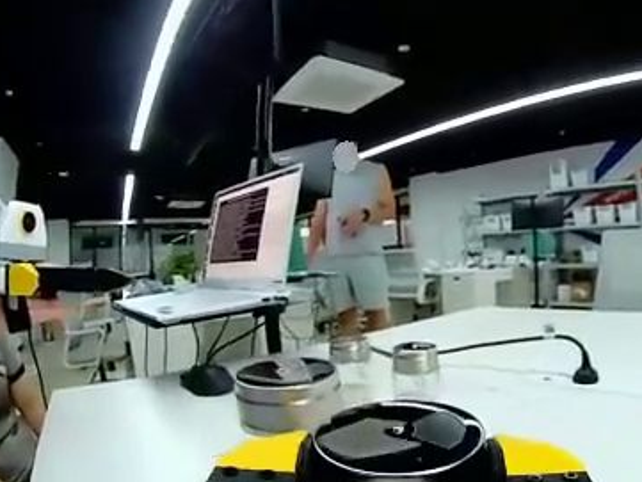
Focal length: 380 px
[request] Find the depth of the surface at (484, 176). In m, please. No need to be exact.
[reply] About 5.1 meters.
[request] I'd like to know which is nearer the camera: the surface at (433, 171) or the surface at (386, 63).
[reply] The surface at (386, 63).
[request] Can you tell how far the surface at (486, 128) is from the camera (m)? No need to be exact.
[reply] About 4.6 meters.
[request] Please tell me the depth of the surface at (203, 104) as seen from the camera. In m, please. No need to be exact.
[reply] About 0.9 meters.
